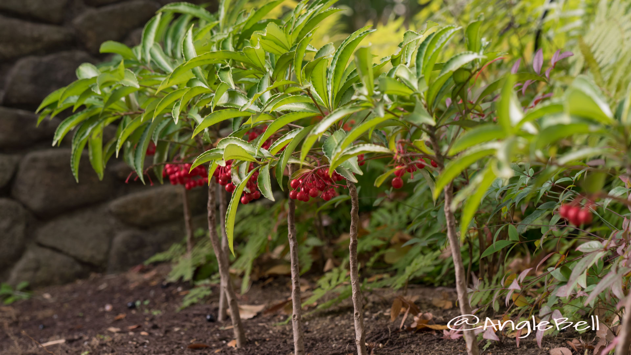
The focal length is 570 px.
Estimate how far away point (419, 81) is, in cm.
37.4
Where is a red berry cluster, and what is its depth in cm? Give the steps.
Location: (315, 185)
Opposite edges: (289, 191), (344, 178)
Apparent span = √((344 − 289)² + (191 − 178)²) = 57 px
True span ≈ 4.4 cm
Depth = focal length × true span ÷ apparent span = 570 × 4.4 ÷ 57 = 44.0 cm
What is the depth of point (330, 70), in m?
0.414
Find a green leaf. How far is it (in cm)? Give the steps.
Location: (233, 209)
Opposite edges: (230, 250), (255, 167)
Apparent span = √((255 − 230)² + (250 − 167)²) = 87 px
True span ≈ 6.5 cm
Depth = focal length × true span ÷ apparent span = 570 × 6.5 ÷ 87 = 42.6 cm
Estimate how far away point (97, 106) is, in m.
0.581
